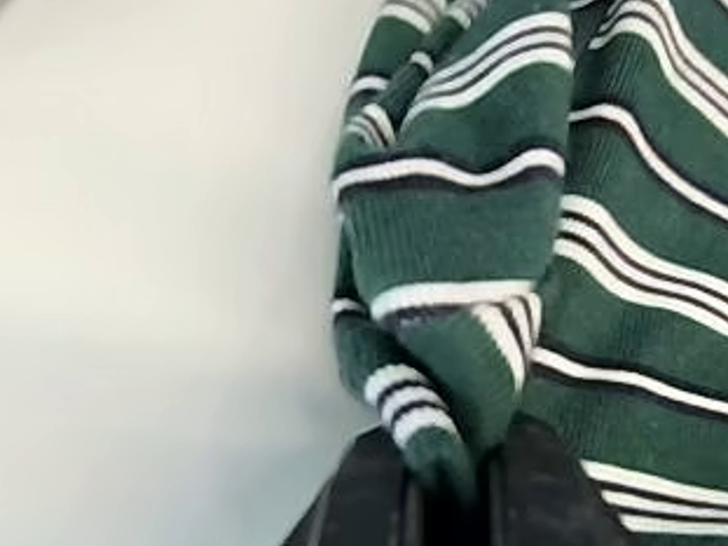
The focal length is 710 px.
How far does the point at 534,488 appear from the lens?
0.068 meters

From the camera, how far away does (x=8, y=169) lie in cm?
11.2

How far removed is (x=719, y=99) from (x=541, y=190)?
5.5cm

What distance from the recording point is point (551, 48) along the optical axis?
11.1cm

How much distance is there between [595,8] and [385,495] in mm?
104

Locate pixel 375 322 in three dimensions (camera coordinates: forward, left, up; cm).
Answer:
(9.0, -0.2, -0.6)

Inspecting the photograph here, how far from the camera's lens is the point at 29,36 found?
0.418 feet

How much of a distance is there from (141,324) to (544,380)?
0.055 m

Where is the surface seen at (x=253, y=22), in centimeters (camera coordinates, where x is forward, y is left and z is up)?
(13.7, 1.9, 4.4)

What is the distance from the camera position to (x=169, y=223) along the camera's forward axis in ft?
0.358

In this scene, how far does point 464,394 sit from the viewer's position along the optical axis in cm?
8.1

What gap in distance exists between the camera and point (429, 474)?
0.076m

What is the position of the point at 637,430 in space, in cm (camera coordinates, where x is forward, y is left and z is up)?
(9.8, -4.0, -2.3)

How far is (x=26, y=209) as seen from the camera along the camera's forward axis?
10.8 centimetres

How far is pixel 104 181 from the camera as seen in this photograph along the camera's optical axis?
0.370 ft

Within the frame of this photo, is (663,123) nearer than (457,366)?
No

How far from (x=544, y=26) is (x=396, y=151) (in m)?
0.034

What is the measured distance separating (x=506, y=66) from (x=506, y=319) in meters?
0.044

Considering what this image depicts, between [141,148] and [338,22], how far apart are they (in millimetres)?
47
